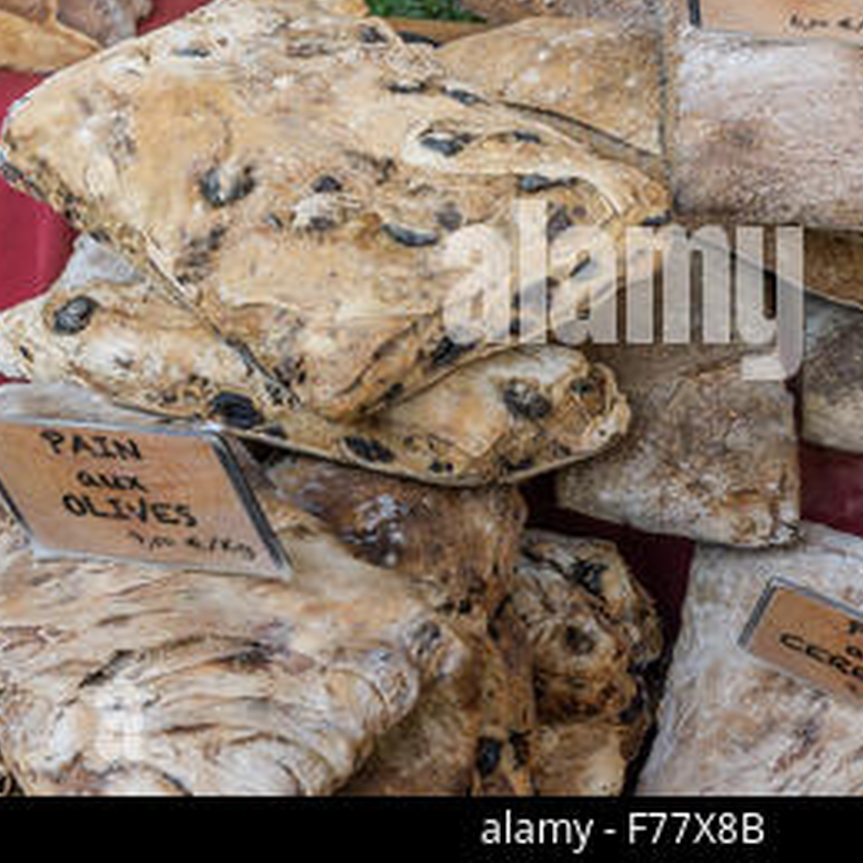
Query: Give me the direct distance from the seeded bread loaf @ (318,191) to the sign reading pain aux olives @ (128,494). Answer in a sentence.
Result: The seeded bread loaf @ (318,191) and the sign reading pain aux olives @ (128,494) sit about 15.2 centimeters from each other.
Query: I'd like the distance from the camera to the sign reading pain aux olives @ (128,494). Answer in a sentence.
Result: The camera depth at the sign reading pain aux olives @ (128,494) is 71.0 centimeters.
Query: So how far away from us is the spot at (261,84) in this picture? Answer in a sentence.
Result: From the lens, the spot at (261,84) is about 81.5 centimeters away.
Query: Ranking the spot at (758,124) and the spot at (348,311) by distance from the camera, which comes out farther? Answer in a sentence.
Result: Of the spot at (758,124) and the spot at (348,311), the one farther from the camera is the spot at (758,124).
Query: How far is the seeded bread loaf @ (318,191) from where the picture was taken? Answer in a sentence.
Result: The seeded bread loaf @ (318,191) appears at a camera distance of 77.5 centimeters.
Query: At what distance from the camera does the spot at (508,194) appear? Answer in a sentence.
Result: The image puts the spot at (508,194) at a depth of 79.5 centimeters.
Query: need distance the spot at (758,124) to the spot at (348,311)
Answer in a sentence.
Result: The distance from the spot at (758,124) to the spot at (348,311) is 25.4 centimeters.
